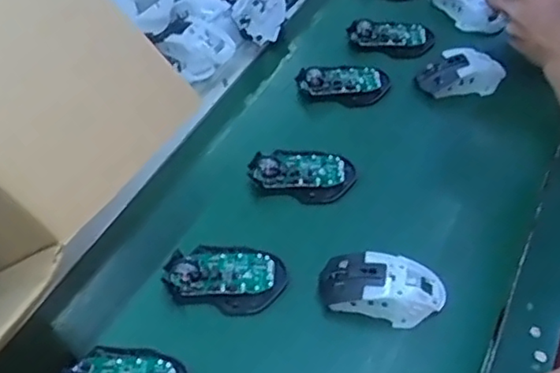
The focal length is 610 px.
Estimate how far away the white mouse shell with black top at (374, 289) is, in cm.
57.8
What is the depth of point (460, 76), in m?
0.747
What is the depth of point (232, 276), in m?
0.592
